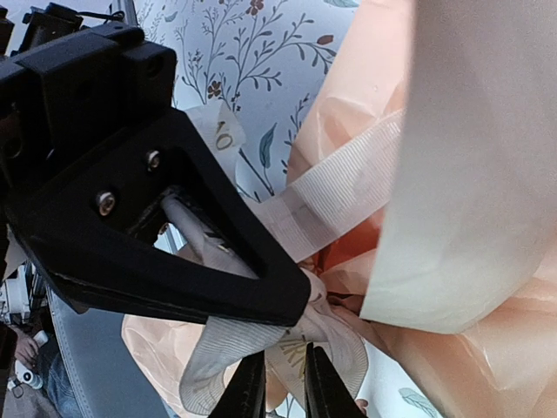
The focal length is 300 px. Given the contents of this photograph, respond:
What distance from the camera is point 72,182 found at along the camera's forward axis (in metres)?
0.066

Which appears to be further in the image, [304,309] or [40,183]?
[304,309]

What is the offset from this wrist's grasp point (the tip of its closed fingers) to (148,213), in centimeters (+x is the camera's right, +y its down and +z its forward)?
(-4.6, -5.0, 0.1)

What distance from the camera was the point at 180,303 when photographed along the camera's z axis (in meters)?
0.073

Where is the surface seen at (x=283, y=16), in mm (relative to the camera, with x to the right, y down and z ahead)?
(2, -137, 183)

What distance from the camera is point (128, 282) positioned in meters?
0.069

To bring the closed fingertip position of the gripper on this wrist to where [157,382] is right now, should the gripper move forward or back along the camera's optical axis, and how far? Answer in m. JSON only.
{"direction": "forward", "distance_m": 0.054}

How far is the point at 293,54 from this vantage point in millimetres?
176

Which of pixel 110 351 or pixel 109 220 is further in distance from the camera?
pixel 110 351

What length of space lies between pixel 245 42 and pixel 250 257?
0.595 ft

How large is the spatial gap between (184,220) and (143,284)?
2.9 cm

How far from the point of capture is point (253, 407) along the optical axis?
0.060 meters

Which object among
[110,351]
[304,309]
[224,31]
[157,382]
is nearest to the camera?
[304,309]

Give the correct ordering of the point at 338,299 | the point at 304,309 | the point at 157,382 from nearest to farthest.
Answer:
the point at 304,309 < the point at 338,299 < the point at 157,382

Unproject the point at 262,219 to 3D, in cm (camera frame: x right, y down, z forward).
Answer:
(-0.6, 0.4, 10.2)

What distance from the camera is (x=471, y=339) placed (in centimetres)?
6.9

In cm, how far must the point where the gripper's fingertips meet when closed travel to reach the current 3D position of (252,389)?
2.8

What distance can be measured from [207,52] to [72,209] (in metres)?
0.211

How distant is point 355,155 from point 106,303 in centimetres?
9.2

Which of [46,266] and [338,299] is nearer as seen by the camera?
[46,266]

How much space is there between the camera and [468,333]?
0.233 ft

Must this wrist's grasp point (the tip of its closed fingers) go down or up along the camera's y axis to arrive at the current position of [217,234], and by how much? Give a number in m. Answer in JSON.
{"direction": "up", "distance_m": 0.044}

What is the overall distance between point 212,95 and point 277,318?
0.615 feet

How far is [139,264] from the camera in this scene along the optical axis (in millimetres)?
68

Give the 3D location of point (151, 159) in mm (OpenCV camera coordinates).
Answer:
(-39, -15, 85)

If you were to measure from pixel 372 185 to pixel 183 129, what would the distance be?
0.212 feet

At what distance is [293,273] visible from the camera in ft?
0.290
